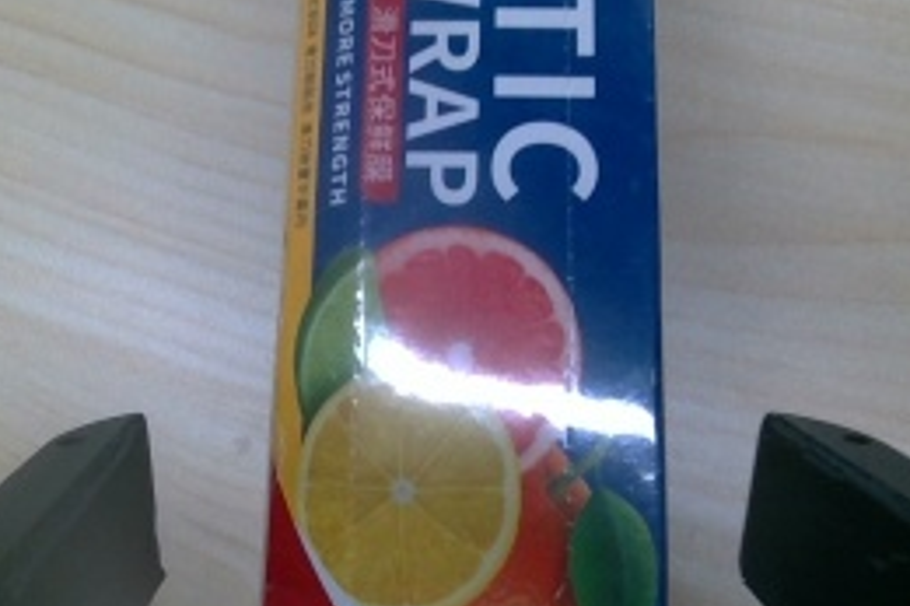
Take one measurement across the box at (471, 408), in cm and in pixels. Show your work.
True size ≈ 4.8 cm
Edge pixels: (278, 408), (659, 408)
Apparent size = 659 - 278 = 381 px
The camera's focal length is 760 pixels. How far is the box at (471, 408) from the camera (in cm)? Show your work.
Depth = focal length * true size / apparent size = 760 * 4.8 / 381 = 9.6 cm
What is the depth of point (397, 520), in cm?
9.5
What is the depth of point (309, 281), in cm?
10.2
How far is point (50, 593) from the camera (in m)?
0.073
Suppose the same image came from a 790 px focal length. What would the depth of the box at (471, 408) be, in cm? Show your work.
Depth = focal length * true size / apparent size = 790 * 4.8 / 381 = 10.0 cm
